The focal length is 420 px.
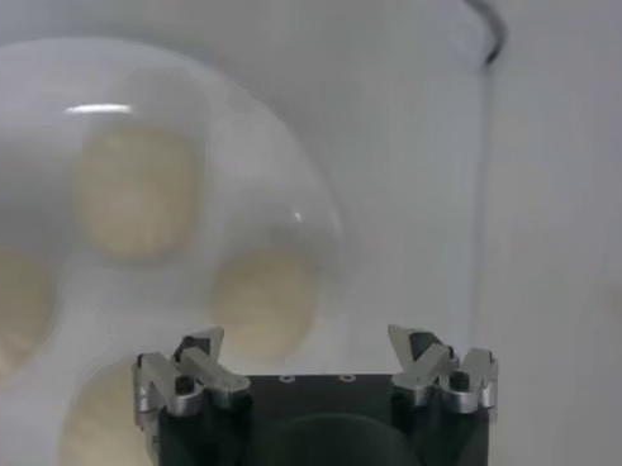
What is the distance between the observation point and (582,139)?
14.81 inches

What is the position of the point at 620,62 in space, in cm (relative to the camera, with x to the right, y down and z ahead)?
(25.3, -14.0, 35.7)

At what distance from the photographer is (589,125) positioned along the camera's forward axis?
37.2 cm

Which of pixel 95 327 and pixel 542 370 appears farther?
pixel 542 370

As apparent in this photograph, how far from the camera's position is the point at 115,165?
256mm

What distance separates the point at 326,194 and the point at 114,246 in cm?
15.6

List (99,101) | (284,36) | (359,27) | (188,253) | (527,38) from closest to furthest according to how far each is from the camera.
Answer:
1. (99,101)
2. (188,253)
3. (284,36)
4. (359,27)
5. (527,38)

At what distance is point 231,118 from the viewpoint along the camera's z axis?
283 mm

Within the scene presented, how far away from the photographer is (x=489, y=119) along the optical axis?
17.52 inches

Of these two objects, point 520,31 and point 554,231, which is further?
point 520,31

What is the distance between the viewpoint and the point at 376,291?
1.206ft

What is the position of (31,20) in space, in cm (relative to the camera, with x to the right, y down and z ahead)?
(-16.5, -12.5, 23.8)

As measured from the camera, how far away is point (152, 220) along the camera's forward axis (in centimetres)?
26.9

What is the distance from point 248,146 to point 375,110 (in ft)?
0.437

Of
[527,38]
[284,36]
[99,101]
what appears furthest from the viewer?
[527,38]

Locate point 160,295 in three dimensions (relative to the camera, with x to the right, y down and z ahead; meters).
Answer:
(-0.100, 0.041, 0.272)

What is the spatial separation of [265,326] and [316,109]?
0.174 meters

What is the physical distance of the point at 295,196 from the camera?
1.035 ft

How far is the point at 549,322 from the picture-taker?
385 mm

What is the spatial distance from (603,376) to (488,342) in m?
0.102

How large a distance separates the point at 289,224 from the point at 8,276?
18.2 centimetres

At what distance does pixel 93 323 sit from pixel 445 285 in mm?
309
